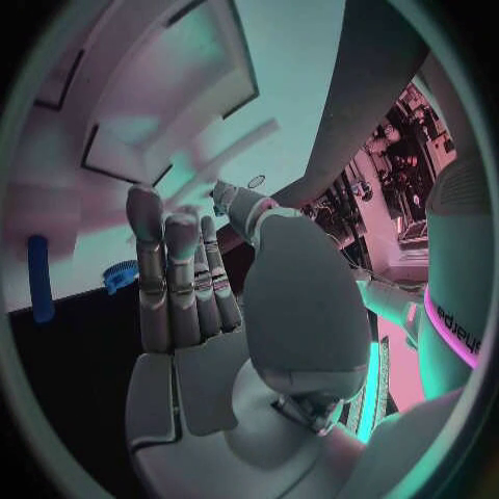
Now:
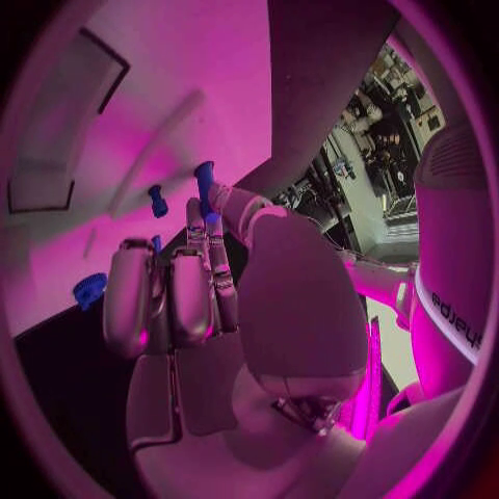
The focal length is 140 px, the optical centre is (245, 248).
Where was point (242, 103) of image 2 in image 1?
[297, 134]
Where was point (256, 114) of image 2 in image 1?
[303, 143]
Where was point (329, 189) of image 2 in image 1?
[346, 209]
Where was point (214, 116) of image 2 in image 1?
[277, 141]
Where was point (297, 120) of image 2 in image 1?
[330, 147]
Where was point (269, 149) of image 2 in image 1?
[304, 170]
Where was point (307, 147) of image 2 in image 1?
[332, 169]
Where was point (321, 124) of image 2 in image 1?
[348, 150]
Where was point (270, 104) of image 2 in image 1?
[315, 136]
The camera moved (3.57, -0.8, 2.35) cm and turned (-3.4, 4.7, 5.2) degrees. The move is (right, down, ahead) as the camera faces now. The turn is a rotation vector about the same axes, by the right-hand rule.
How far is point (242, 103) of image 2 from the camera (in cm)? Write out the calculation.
In image 1: (297, 134)
Lens distortion: too large to triangulate
Depth ≈ 8.9 cm
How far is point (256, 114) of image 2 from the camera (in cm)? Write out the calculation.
In image 1: (303, 143)
Lens distortion: too large to triangulate
Depth ≈ 10.8 cm
